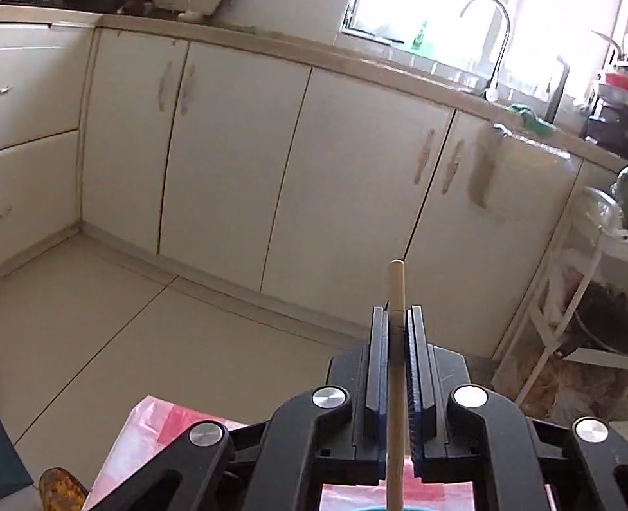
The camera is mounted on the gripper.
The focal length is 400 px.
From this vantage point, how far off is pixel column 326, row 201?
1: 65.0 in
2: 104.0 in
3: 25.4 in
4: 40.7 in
4
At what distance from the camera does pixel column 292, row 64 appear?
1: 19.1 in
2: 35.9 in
2
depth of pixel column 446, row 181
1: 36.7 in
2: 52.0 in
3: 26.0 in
1
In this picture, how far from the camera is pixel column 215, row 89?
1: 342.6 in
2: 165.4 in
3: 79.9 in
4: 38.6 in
4
